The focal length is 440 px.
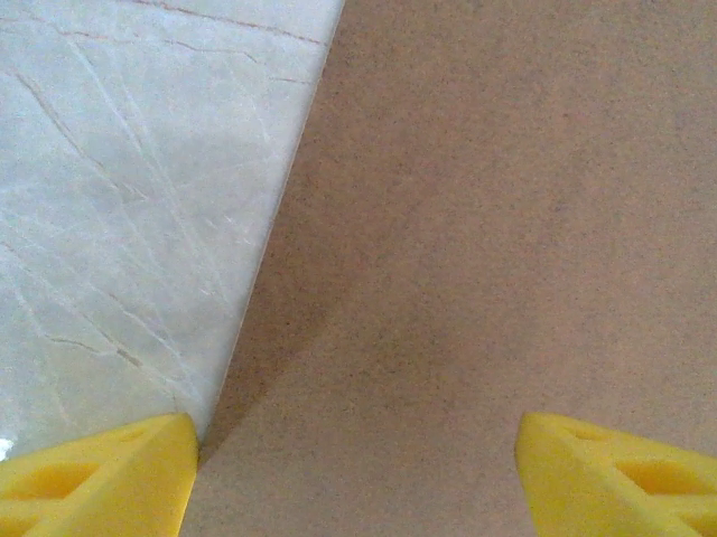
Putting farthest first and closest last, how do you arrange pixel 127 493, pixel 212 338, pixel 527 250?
1. pixel 527 250
2. pixel 212 338
3. pixel 127 493

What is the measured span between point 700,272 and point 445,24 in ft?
0.380

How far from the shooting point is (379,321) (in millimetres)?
103

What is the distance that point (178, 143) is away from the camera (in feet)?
0.270

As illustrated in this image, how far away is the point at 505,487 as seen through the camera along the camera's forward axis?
0.125 meters

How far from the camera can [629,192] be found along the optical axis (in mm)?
123

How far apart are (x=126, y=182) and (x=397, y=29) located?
63 millimetres

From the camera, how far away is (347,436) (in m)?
0.105

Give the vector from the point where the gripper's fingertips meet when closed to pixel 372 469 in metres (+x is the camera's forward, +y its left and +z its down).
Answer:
(0.016, -0.004, 0.015)

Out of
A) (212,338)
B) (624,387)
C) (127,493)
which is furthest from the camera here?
(624,387)

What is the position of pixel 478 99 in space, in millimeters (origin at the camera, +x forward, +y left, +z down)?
(101, -29, -40)

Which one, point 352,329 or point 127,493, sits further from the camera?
point 352,329

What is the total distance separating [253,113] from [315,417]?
68 mm

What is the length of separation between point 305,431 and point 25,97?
0.277ft

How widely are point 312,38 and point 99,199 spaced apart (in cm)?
5.1

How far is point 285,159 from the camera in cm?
8.9

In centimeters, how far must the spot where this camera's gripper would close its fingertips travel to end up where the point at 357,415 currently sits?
1.2

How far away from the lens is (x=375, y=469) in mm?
110

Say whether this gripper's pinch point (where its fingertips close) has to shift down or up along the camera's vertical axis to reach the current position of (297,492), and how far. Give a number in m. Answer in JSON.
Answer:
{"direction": "down", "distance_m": 0.018}

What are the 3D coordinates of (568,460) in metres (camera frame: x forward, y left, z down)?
(0.073, -0.036, 0.032)

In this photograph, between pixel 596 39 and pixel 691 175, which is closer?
pixel 596 39

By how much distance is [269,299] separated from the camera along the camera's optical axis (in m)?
0.093

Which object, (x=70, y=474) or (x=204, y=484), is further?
(x=204, y=484)

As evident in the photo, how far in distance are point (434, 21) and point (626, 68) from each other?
5.8cm

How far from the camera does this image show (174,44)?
0.080m

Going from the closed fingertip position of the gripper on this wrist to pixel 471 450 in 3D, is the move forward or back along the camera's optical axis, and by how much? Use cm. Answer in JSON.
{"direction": "forward", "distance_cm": 2.6}

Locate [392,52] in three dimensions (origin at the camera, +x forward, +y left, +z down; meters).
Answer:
(0.093, -0.009, -0.046)
